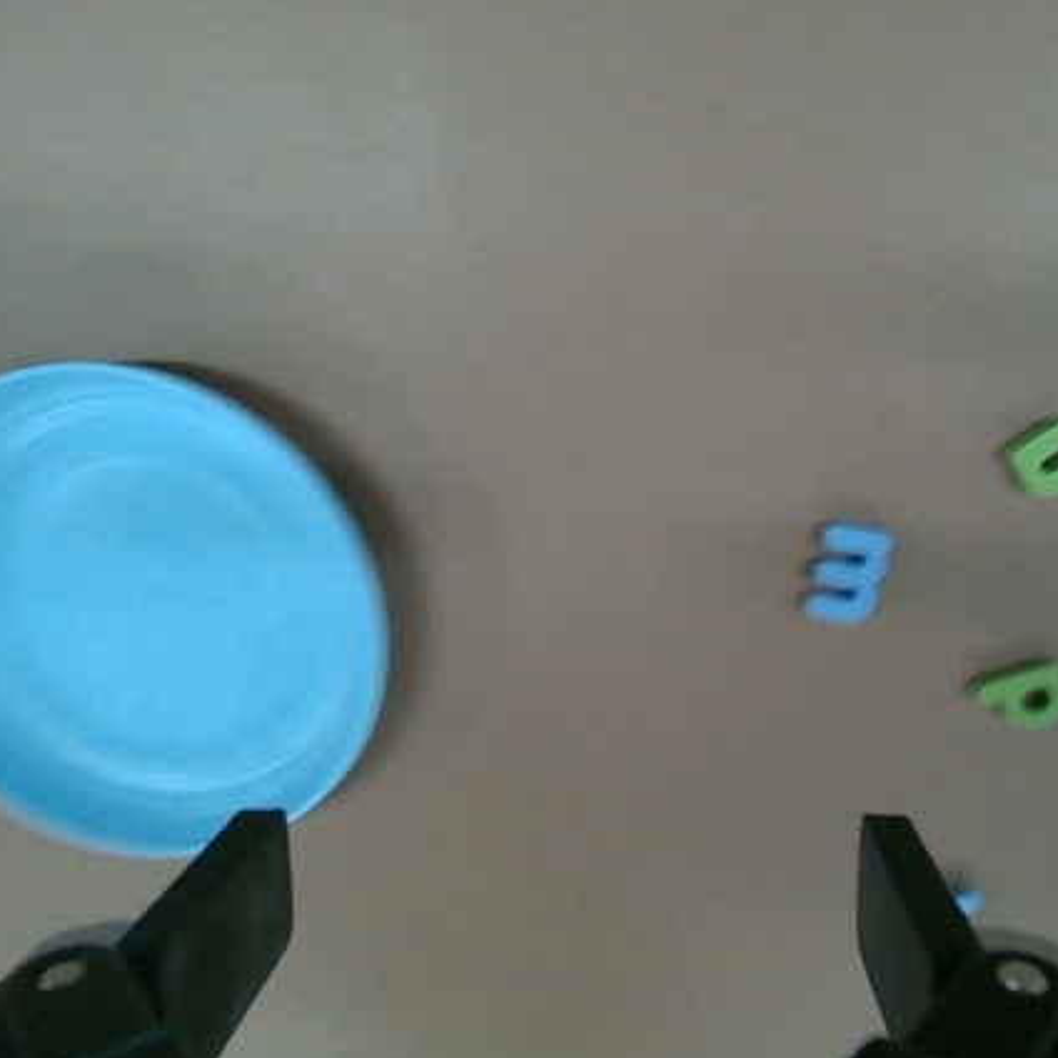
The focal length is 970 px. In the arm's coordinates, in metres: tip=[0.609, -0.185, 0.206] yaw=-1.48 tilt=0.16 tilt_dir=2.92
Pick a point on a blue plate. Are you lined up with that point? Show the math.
Blue plate: at (123, 615)
Where the gripper would land: (633, 534)
Error right in the picture: about -0.204 m
Error up in the picture: about -0.033 m
Picture right, in the arm's axes = (cos(yaw), sin(yaw)) = (cos(-1.48), sin(-1.48)) = (0.091, -0.996)
Picture up, in the arm's axes = (-sin(yaw), cos(yaw)) = (0.996, 0.091)
Move = error right * picture right + error up * picture up = -0.204 * (0.091, -0.996) + (-0.033) * (0.996, 0.091) = (-0.051, 0.200) m
Goal = tip + move = (0.609, -0.185) + (-0.051, 0.200) = (0.558, 0.015) m
Distance to move = sqrt((-0.051)^2 + 0.200^2) = 0.206 m
Lined up (within 0.02 m)? 0.206 >= 0.02, so no
